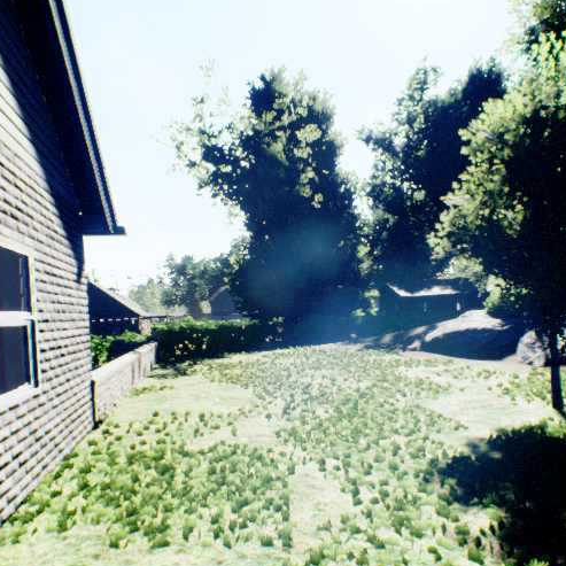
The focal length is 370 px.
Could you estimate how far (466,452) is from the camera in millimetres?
3883

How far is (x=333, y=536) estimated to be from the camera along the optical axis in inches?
104

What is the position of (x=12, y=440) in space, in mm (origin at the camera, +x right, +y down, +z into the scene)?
(-2506, 1473, 3473)

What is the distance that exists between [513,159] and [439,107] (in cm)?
3677

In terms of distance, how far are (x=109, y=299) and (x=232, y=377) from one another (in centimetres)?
3986

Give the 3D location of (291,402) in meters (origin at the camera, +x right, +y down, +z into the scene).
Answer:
(0.17, 2.35, 7.04)

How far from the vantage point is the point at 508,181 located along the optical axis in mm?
5334

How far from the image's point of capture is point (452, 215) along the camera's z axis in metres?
6.28

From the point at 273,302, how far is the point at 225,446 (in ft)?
96.2

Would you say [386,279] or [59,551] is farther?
[386,279]

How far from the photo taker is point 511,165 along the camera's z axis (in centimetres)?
537

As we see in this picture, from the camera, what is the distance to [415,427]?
504 centimetres

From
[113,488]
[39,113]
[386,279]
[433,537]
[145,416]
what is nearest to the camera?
[433,537]

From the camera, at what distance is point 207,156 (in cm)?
2727

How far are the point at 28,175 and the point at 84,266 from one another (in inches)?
84.0

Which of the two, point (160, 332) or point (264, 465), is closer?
point (264, 465)

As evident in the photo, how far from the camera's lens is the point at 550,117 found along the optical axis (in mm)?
5369

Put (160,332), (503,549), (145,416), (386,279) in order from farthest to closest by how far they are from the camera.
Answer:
(386,279)
(160,332)
(145,416)
(503,549)

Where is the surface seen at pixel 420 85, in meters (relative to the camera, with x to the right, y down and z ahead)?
(15.40, -21.73, 41.41)

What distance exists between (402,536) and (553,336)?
14.6 feet

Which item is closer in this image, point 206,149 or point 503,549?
point 503,549

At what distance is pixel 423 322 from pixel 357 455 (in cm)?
2672

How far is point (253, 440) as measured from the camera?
5.03m
